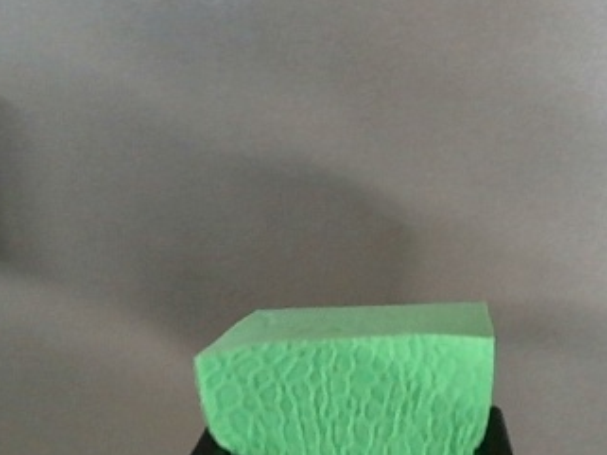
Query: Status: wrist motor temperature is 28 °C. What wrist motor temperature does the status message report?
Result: 28 °C
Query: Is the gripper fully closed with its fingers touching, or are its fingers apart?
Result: Its fingers are apart.
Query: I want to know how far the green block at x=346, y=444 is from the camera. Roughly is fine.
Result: About 14 cm
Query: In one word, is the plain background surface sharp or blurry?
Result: Blurry
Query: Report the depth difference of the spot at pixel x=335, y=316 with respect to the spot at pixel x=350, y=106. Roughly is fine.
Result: About -8 cm
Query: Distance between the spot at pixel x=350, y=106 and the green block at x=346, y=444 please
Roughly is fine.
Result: About 13 cm
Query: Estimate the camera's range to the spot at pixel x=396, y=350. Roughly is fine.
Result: About 13 cm
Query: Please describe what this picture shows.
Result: A bright green block with a textured, cell-like pattern on its front face appears at the bottom of the view, with dark gripper parts beside it and a plain greyish-brown surface behind it.
